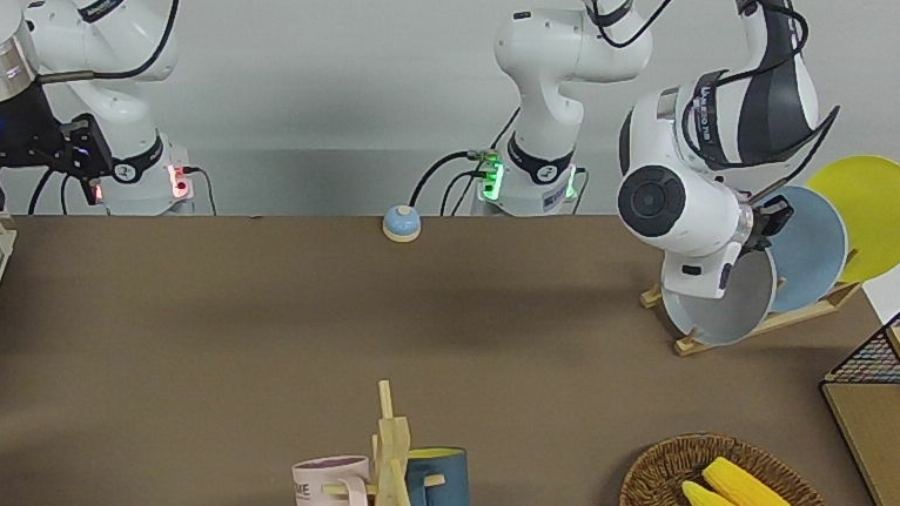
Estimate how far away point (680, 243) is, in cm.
76.0
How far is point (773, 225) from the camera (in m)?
0.914
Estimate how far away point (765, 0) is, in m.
0.707
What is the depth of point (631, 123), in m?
0.783
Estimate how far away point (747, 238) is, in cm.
84.9
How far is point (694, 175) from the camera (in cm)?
73.2
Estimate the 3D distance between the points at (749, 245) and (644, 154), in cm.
22.2
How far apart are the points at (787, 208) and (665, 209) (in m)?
0.270
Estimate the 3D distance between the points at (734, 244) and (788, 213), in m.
0.133
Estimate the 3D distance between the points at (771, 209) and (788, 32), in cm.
25.0
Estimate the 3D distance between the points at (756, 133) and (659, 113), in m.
0.098
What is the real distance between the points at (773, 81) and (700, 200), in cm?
12.2
